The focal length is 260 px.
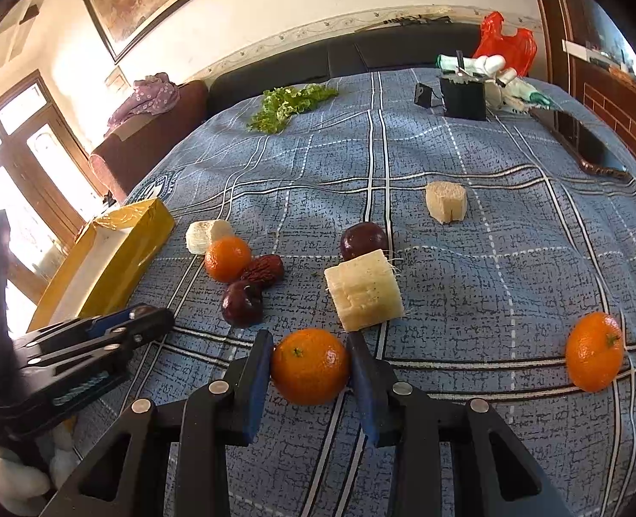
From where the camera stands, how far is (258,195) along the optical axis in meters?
0.235

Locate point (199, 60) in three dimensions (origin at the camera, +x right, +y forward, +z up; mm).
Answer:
(-816, 1326, 1417)

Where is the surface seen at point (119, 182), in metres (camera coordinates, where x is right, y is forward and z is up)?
(-1.010, 1.022, 0.403)

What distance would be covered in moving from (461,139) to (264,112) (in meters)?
0.366

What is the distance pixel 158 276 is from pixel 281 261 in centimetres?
14.0

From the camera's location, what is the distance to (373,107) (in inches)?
13.07

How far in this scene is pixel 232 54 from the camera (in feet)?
4.191

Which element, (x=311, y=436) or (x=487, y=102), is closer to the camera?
(x=311, y=436)

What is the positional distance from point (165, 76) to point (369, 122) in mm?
1498

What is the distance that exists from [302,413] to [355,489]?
1.82 inches

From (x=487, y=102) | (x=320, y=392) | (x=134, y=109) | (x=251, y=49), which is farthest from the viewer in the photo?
(x=251, y=49)

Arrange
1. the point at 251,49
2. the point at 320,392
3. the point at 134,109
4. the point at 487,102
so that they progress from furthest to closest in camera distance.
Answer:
1. the point at 251,49
2. the point at 134,109
3. the point at 487,102
4. the point at 320,392

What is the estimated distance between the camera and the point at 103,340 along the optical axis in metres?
0.101

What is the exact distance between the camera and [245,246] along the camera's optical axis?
0.175m

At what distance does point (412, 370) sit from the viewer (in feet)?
0.357

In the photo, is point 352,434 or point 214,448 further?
point 352,434

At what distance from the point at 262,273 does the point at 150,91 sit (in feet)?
4.967

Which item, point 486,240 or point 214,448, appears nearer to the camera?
point 214,448

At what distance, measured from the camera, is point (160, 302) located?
195mm

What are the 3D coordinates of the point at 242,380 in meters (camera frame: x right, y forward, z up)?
(-0.025, 0.080, -0.041)

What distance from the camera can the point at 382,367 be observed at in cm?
9.0

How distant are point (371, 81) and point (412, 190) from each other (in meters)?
0.369

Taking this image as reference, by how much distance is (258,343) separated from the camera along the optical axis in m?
0.103
